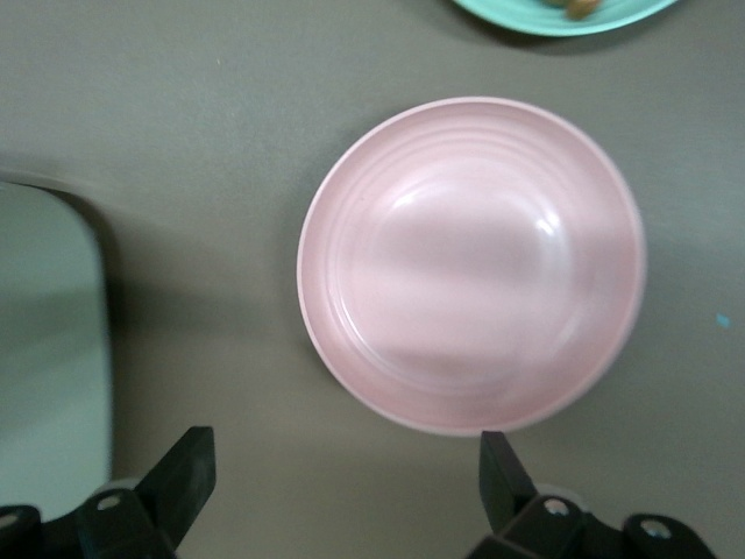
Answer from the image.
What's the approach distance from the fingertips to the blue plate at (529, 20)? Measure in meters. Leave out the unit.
0.09
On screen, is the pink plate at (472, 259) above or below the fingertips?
Above.
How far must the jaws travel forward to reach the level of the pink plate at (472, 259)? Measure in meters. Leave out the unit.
0.13
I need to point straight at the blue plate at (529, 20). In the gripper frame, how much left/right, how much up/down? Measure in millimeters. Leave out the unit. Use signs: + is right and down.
92, -197
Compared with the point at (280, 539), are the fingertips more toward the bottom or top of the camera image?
Top.
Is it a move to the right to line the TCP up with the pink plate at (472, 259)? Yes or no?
Yes.
